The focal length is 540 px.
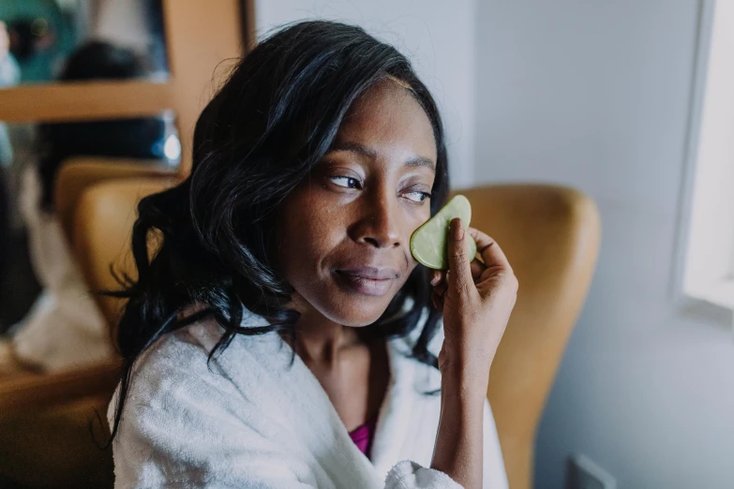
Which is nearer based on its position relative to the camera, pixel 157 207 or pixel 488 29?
pixel 157 207

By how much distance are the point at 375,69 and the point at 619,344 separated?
0.63 m

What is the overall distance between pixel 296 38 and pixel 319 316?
1.08 ft

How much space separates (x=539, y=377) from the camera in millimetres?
820

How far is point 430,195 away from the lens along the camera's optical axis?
646 millimetres

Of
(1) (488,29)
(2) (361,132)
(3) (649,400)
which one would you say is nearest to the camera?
(2) (361,132)

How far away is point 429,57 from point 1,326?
957mm

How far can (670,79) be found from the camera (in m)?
0.74

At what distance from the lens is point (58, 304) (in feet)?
3.37

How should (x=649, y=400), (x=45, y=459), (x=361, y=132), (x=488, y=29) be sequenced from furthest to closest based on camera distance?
(x=488, y=29), (x=649, y=400), (x=45, y=459), (x=361, y=132)

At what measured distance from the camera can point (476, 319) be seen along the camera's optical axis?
1.82ft

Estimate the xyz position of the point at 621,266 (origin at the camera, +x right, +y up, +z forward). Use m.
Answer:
(0.40, -0.04, 0.86)

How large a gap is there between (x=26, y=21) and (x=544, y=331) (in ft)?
3.17

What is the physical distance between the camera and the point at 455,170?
3.83ft

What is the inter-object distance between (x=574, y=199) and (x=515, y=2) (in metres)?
0.44

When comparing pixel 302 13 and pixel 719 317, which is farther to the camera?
pixel 302 13

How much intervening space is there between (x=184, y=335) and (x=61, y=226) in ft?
1.97

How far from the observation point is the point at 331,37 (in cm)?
56

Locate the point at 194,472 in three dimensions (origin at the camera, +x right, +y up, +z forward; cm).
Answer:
(-16, -21, 50)

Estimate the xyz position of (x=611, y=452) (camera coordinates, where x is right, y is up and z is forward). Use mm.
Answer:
(424, -361, 939)

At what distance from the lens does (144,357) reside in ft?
1.96

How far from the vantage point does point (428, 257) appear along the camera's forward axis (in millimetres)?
556

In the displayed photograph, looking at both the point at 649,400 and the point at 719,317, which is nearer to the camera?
the point at 719,317
